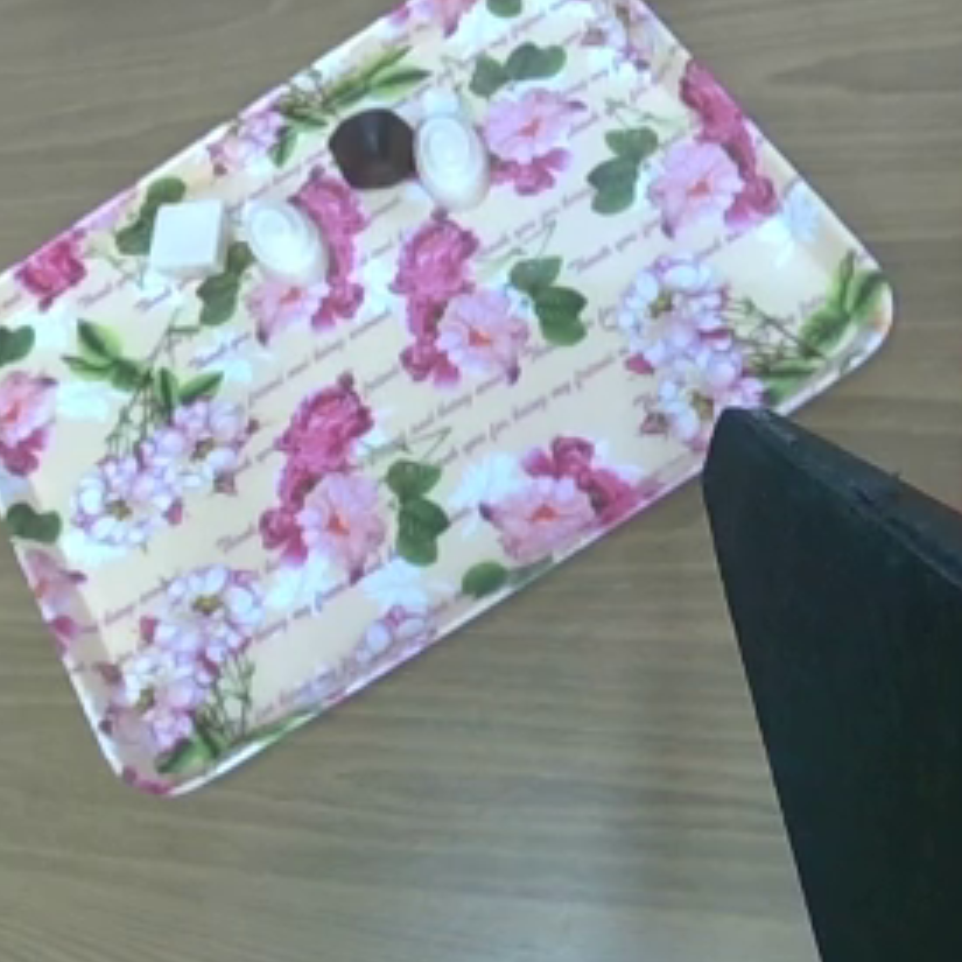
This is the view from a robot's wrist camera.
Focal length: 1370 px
The actual length of the pink-flowered tray is close to 29.7 cm.
The camera is separated from the small dark chocolate by 49.8 cm.
Measured from the camera, the pink-flowered tray is 48.1 cm away.
